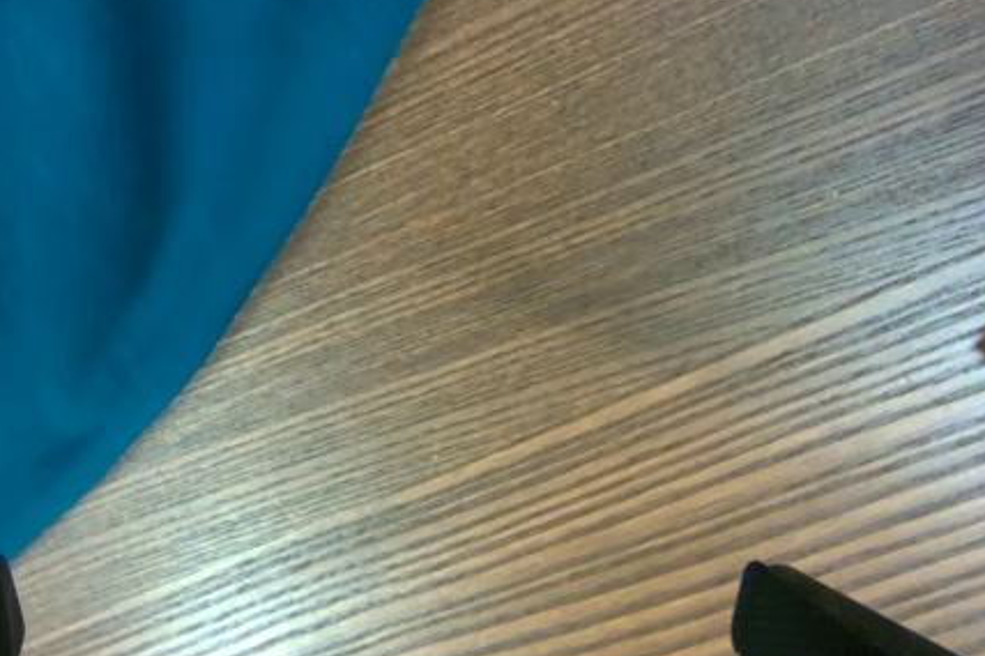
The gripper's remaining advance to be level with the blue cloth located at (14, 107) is 0.101 m.
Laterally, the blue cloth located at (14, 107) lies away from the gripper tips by 0.087 m to the left.
